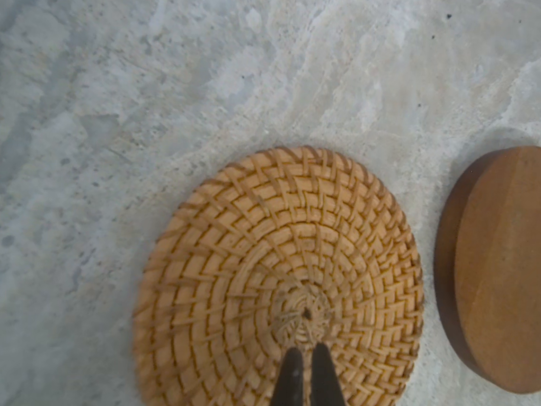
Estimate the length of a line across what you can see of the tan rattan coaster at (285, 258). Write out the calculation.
True span ≈ 10.6 cm
Edges: (133, 322), (420, 279)
Span in pixels = √((420 - 133)² + (322 - 279)²) = 290 px
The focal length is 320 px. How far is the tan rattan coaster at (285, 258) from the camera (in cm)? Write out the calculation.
Depth = focal length × true span / span in pixels = 320 × 10.6 / 290 = 11.7 cm
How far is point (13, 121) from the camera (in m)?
0.086
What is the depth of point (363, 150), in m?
0.131
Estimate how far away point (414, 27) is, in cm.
14.5
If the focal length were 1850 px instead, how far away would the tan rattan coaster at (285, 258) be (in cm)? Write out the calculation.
Depth = focal length × true span / span in pixels = 1850 × 10.6 / 290 = 67.6 cm
